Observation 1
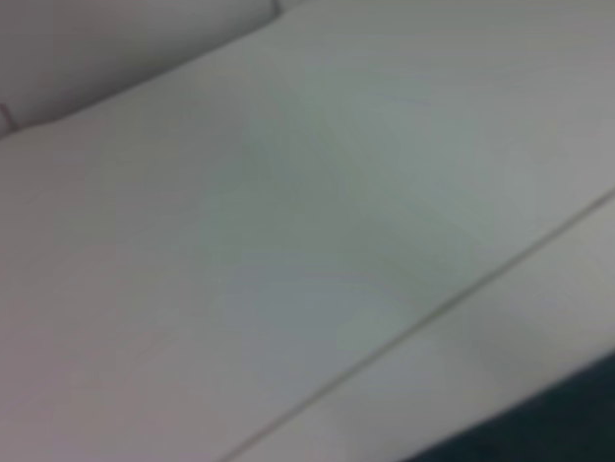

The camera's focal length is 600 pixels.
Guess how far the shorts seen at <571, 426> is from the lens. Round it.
31cm
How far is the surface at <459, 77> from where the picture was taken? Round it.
64cm
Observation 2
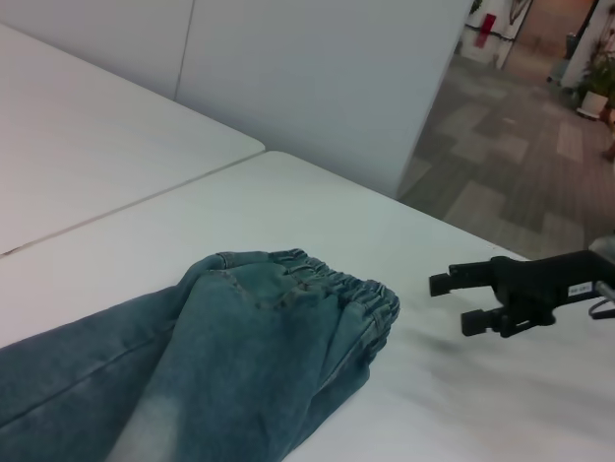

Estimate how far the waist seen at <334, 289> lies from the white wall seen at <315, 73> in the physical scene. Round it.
47cm
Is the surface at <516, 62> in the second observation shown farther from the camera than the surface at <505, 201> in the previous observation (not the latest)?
Yep
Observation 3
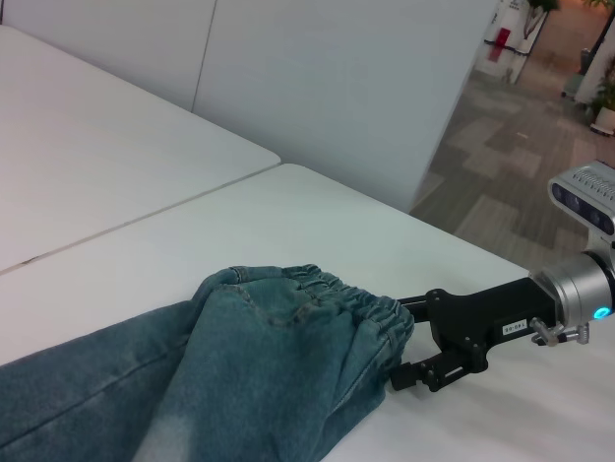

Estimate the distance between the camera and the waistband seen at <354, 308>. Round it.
51cm
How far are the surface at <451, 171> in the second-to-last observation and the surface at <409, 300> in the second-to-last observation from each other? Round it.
278cm
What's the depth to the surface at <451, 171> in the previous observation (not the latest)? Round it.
329cm
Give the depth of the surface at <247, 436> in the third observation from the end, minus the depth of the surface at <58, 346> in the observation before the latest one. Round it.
-6cm
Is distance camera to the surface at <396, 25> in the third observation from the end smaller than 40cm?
Nope
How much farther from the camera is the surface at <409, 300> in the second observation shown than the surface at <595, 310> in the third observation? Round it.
14cm
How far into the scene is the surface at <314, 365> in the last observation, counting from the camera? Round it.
45cm
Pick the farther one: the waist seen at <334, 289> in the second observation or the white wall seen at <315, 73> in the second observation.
The white wall
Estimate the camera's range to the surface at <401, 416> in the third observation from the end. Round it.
34cm
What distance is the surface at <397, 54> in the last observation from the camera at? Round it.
84cm
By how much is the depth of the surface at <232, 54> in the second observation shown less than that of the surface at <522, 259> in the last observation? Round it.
167cm
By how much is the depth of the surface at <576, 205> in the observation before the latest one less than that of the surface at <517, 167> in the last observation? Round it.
51cm
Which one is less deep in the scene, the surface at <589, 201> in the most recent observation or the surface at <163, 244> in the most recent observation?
The surface at <589, 201> in the most recent observation
